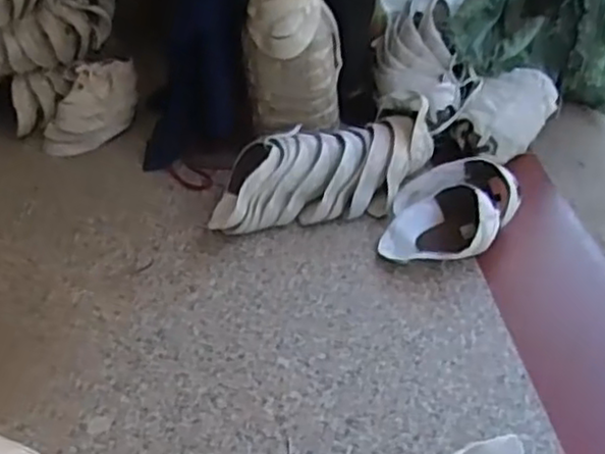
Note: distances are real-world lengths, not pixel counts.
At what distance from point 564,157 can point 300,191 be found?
64.2 cm

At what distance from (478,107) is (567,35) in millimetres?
365

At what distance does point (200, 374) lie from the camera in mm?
1098

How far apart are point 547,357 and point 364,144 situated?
529 millimetres

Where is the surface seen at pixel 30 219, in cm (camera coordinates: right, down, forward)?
(-55.2, -1.4, 144.6)

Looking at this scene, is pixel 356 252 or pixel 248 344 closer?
pixel 248 344

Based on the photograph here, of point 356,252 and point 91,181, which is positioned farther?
point 91,181

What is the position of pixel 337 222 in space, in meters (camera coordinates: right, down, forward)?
(0.067, -0.008, 1.373)

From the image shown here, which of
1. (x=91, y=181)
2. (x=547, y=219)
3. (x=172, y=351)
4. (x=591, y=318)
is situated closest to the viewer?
(x=172, y=351)

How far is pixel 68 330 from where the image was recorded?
1.18 m

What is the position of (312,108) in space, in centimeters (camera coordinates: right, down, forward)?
(2.0, -24.7, 149.5)

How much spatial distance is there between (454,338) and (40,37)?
3.881ft

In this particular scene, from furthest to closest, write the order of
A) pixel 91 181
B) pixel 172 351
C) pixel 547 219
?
1. pixel 91 181
2. pixel 547 219
3. pixel 172 351

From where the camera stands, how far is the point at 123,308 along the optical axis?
1226 mm

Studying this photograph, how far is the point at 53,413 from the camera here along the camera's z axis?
1.05 meters

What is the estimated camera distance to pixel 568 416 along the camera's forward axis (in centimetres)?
127.0

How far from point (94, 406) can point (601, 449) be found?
0.83 meters

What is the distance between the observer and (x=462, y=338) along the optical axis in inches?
44.61

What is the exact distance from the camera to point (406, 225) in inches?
51.85

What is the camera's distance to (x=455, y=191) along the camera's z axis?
1322 millimetres

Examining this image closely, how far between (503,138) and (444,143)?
0.13 metres

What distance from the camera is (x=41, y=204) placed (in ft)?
4.90

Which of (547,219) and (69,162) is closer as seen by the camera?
(547,219)
